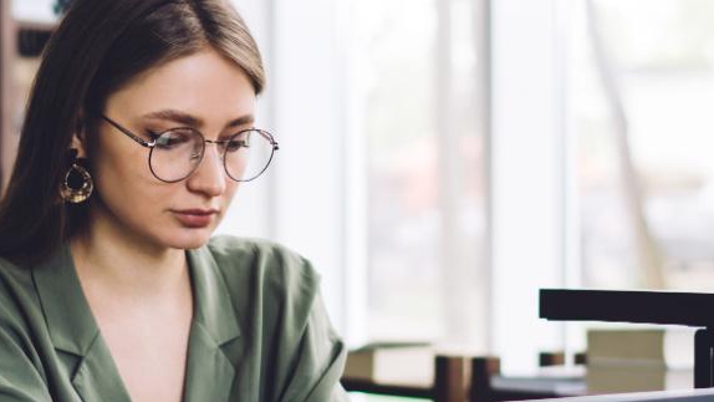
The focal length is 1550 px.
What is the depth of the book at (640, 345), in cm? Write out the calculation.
Edges: (585, 343), (693, 348)
Physical size ≈ 18.6 cm
Size in the image = sqrt((693 - 585)^2 + (348 - 343)^2) = 108 px
Depth = focal length * physical size / size in the image = 1550 * 18.6 / 108 = 266.9 cm
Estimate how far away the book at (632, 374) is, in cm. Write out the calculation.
Edges: (585, 376), (692, 376)
Physical size ≈ 18.1 cm
Size in the image = 692 - 585 = 107 px
Depth = focal length * physical size / size in the image = 1550 * 18.1 / 107 = 262.2 cm
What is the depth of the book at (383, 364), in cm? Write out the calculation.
Edges: (346, 358), (434, 365)
Physical size ≈ 18.2 cm
Size in the image = sqrt((434 - 346)^2 + (365 - 358)^2) = 88 px
Depth = focal length * physical size / size in the image = 1550 * 18.2 / 88 = 320.6 cm
